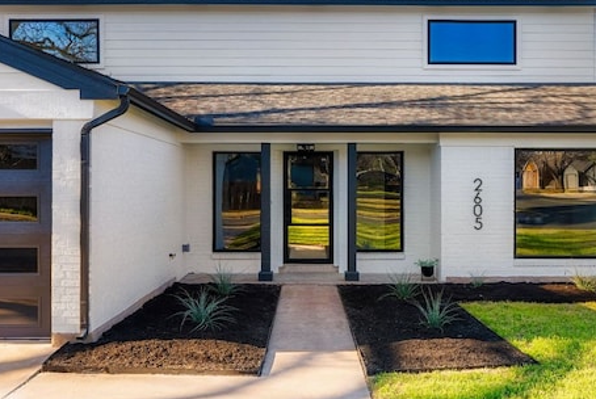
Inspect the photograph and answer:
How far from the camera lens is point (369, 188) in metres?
10.2

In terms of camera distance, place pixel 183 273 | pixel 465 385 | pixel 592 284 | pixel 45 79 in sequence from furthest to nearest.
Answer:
1. pixel 183 273
2. pixel 592 284
3. pixel 45 79
4. pixel 465 385

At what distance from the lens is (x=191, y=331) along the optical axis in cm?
627

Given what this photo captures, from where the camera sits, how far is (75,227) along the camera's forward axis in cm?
584

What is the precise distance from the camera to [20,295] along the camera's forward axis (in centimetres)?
611

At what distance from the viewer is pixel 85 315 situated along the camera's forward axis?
19.2 ft

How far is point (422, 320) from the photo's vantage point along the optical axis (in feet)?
21.8

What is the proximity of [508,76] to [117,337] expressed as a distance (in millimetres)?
9561

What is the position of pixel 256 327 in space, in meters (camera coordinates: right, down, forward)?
(-0.53, 1.66, 6.63)

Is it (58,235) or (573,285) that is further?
(573,285)

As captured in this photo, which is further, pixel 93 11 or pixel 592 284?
pixel 93 11

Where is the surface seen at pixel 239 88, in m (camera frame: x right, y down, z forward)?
(-1.25, -2.39, 10.85)

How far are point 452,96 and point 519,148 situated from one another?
1819 millimetres

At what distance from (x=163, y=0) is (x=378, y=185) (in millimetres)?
6140

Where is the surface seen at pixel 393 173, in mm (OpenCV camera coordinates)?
(1941, -524, 10212)

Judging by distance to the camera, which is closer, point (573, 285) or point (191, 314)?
point (191, 314)

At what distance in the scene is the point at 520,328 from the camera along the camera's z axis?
633 cm

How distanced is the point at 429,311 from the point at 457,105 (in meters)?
4.79

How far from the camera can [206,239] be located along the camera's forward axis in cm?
1029

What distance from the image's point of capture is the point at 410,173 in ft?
33.2

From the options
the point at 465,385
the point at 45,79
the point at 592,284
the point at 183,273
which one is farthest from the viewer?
the point at 183,273

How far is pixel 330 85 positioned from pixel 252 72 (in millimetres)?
1764

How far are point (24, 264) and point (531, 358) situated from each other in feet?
19.0
